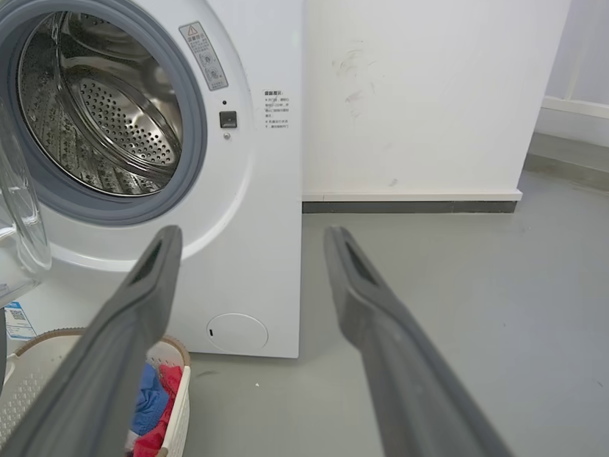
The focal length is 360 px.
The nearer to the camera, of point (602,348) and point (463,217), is point (602,348).
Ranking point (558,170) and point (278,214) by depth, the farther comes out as point (558,170).
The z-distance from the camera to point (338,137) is 107.5 cm.
